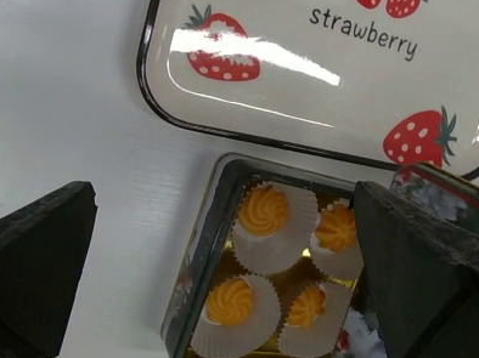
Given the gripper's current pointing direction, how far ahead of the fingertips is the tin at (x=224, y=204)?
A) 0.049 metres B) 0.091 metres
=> B
